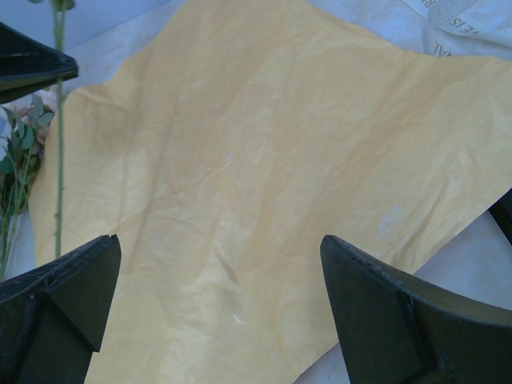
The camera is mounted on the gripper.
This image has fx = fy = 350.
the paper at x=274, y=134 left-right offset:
6 centimetres right
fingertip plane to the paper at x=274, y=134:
21 centimetres
